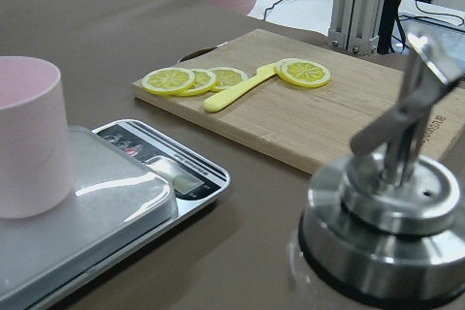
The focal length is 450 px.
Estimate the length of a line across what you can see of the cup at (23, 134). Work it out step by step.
Physical span: about 10.2 cm
Edge pixels: (23, 57), (23, 217)
Span in the image = 217 - 57 = 160 px
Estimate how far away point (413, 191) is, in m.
0.118
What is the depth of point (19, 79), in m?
0.290
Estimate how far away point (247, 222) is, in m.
0.355
